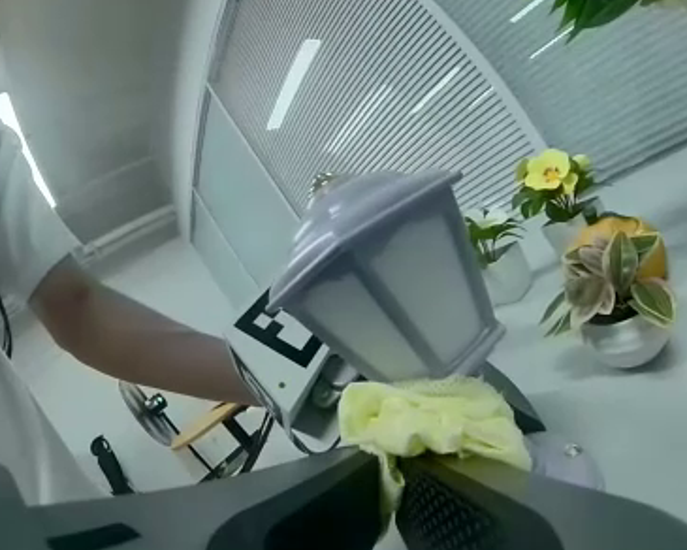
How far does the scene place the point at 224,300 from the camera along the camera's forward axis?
3187mm

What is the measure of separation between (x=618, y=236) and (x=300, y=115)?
1.30 m

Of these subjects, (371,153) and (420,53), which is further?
(371,153)

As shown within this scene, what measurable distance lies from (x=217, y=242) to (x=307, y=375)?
2.75 m

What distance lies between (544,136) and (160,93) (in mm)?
2697

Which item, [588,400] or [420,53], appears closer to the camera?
[588,400]

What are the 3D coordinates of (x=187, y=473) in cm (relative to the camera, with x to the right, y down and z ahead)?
(-173.2, 202.1, 245.6)

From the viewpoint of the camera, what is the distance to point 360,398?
0.10m

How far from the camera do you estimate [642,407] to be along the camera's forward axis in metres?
0.10

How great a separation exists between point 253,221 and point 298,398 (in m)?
1.94

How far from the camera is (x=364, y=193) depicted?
0.262 feet

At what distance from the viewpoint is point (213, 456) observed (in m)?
2.64

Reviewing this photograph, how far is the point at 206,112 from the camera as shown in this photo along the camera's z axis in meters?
1.75

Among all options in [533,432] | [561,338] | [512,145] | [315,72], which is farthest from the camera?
[315,72]

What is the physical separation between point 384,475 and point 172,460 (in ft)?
11.54

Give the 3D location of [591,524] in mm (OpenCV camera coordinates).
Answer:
(51, 53, 32)

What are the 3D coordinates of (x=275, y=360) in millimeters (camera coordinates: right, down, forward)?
(-37, 45, 149)

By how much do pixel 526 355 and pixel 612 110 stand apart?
27.27 inches

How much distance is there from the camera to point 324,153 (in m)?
1.19

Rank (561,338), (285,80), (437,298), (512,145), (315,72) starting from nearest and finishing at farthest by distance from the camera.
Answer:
(437,298), (561,338), (512,145), (315,72), (285,80)

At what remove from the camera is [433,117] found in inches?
31.11

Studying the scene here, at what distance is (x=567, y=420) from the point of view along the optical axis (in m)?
0.13
